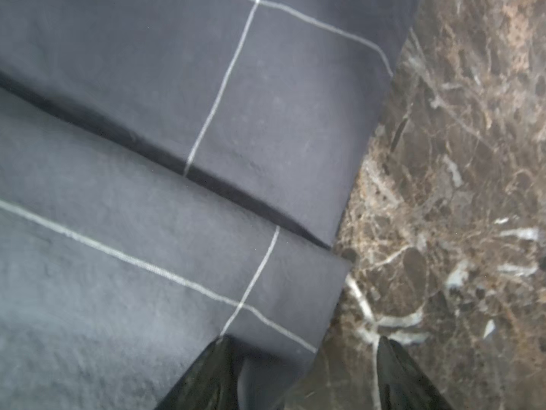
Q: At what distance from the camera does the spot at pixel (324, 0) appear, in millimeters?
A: 100 mm.
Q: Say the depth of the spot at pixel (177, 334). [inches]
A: 3.7 in.
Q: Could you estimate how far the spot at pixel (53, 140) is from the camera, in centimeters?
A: 8.7 cm.
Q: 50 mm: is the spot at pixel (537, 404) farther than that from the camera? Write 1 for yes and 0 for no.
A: 1
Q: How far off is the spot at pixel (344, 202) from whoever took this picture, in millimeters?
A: 105 mm.
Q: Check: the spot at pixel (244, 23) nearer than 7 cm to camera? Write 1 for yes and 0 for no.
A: 0
